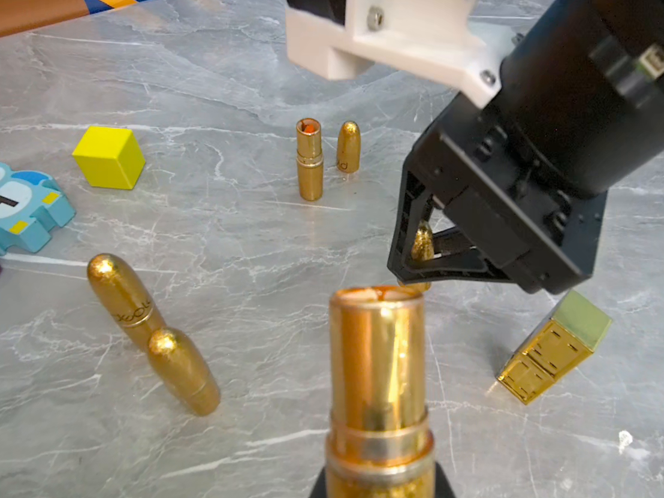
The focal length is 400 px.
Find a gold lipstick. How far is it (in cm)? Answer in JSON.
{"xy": [381, 445], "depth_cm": 6.3}
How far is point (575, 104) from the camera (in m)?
0.117
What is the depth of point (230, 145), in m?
0.334
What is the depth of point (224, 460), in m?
0.207
